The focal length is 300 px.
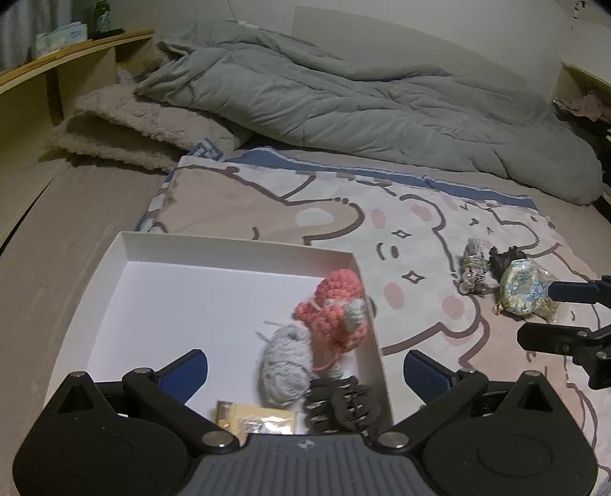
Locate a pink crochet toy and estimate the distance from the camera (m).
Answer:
(334, 315), 0.284 m

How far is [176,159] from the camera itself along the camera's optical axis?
594 mm

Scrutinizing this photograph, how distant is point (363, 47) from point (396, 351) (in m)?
1.14

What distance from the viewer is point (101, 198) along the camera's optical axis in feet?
1.62

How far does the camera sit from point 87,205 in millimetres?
473

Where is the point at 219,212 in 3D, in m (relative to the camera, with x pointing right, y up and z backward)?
(-0.141, 0.061, -0.484)

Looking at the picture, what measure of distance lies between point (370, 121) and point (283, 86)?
238 millimetres

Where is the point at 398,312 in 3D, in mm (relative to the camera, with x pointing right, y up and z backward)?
(123, -84, -378)

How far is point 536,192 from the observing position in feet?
2.68

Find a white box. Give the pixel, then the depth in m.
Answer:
(242,247), 0.374 m

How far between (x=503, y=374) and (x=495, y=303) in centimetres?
13.6

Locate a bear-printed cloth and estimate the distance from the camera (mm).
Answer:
(426, 231), 520 mm

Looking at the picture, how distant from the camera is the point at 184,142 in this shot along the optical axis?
1.891 feet

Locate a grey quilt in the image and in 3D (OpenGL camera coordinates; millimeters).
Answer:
[346,100], at (108, 404, -741)

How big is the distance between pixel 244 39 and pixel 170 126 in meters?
0.43

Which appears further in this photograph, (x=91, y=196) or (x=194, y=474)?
(x=91, y=196)

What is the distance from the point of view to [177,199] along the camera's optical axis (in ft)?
1.51

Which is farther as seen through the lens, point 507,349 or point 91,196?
point 91,196

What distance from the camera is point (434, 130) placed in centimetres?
77.2

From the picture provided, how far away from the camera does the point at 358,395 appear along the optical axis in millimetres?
242

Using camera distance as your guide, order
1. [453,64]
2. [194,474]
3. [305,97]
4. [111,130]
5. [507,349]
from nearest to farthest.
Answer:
[194,474] → [507,349] → [111,130] → [305,97] → [453,64]
